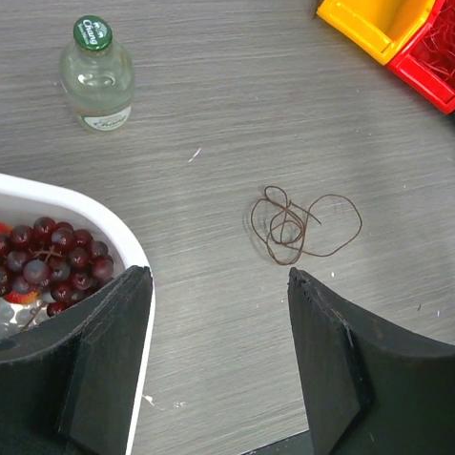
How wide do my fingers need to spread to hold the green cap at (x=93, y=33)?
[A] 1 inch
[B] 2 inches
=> A
